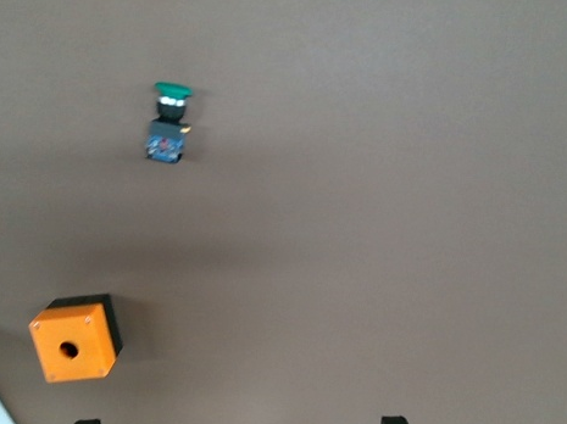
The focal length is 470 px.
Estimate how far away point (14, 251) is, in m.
0.56
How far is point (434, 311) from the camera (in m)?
0.58
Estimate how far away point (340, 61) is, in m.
0.49
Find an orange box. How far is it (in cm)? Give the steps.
Pixel: (73, 332)
Edges: (71, 297), (80, 379)
Apparent size = √((80 − 71)² + (379 − 297)²) = 82 px
True size ≈ 9.7 cm
Depth = focal length × true size / apparent size = 470 × 9.7 / 82 = 55.6 cm
